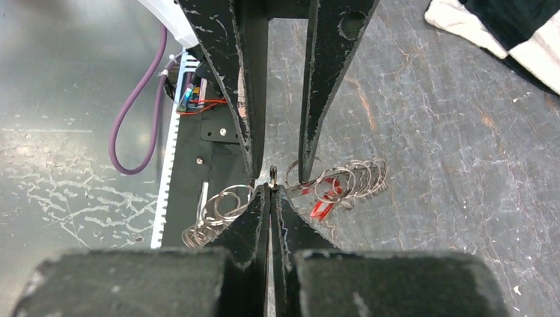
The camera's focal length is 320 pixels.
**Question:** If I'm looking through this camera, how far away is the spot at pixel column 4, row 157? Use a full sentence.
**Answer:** The estimated depth of the spot at pixel column 4, row 157 from the camera is 0.459 metres.

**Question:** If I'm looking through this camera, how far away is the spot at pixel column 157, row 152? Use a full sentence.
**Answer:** The estimated depth of the spot at pixel column 157, row 152 from the camera is 0.460 metres.

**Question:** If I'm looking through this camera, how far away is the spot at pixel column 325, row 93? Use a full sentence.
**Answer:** The estimated depth of the spot at pixel column 325, row 93 from the camera is 0.121 metres.

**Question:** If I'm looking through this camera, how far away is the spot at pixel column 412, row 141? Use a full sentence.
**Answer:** The estimated depth of the spot at pixel column 412, row 141 from the camera is 0.466 metres.

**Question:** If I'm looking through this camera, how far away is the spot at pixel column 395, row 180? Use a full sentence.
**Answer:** The estimated depth of the spot at pixel column 395, row 180 from the camera is 0.453 metres.

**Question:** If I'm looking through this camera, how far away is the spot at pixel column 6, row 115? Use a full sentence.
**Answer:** The estimated depth of the spot at pixel column 6, row 115 from the camera is 0.473 metres.

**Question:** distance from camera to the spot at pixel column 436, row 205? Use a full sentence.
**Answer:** Seen from the camera, the spot at pixel column 436, row 205 lies at a depth of 0.445 metres.

